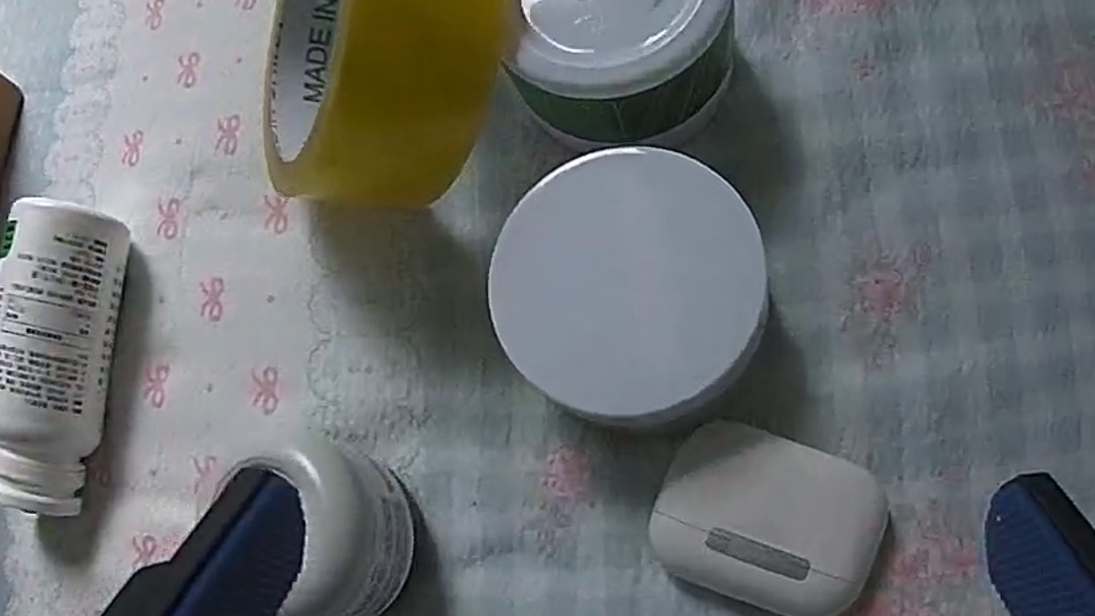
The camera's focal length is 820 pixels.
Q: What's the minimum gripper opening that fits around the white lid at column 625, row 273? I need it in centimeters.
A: 6.8 cm
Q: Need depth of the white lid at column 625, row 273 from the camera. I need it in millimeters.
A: 196 mm
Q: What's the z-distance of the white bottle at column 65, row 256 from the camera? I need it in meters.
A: 0.222 m
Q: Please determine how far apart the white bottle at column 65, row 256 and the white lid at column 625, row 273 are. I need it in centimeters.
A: 18.9 cm
